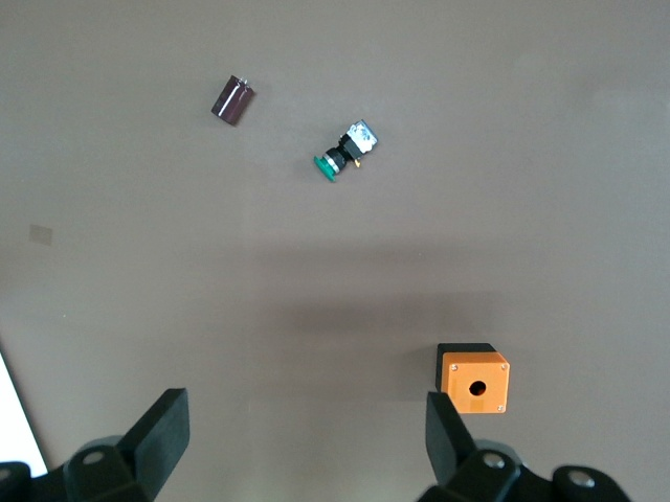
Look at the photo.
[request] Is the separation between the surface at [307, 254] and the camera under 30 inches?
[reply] yes
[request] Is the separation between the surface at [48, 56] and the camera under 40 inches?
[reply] yes
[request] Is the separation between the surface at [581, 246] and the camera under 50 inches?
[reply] yes
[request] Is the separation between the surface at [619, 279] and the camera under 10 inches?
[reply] no
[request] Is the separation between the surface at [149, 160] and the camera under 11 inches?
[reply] no
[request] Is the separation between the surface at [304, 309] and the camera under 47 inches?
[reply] yes
